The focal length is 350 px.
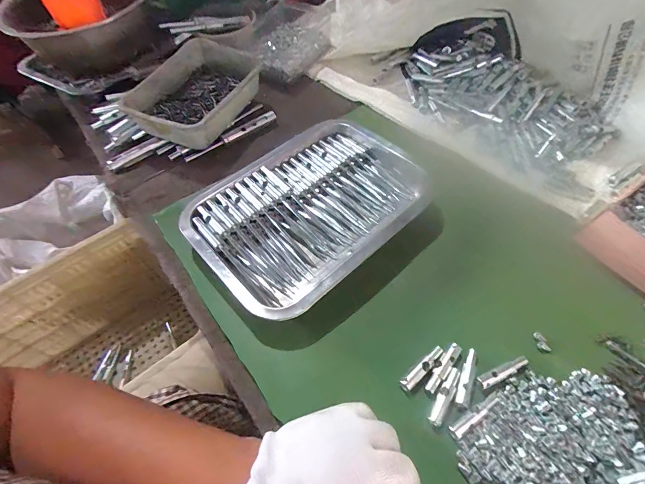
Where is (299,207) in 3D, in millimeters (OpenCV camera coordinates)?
(-28, -41, 413)

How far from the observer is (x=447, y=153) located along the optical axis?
1.569ft

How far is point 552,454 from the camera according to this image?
0.884ft

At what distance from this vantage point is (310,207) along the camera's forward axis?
0.419 meters

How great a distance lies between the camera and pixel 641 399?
0.289 metres

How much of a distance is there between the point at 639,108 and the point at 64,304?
115.7cm

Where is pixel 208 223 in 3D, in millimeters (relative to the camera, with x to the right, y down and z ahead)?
(-122, -20, 369)

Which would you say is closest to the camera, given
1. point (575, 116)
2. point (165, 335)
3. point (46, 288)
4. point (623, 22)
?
point (623, 22)

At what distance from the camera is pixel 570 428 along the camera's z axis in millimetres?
278

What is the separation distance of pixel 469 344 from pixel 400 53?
1.543ft

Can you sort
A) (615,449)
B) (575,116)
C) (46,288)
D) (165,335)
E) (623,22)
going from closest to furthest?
(615,449)
(623,22)
(575,116)
(46,288)
(165,335)

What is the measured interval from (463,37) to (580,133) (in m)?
0.247

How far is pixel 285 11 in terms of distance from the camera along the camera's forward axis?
0.635 metres

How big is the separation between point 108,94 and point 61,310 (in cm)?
59.9

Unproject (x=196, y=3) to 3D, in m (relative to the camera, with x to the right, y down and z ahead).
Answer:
(-0.242, -0.456, 0.662)

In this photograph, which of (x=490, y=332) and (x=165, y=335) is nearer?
(x=490, y=332)

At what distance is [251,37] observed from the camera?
60.4 cm

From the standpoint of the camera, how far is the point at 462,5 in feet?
1.553

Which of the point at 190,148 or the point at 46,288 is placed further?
the point at 46,288

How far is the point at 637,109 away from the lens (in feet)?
1.519

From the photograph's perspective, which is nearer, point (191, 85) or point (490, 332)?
point (490, 332)

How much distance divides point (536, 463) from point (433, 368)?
0.321ft

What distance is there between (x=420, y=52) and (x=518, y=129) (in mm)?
212
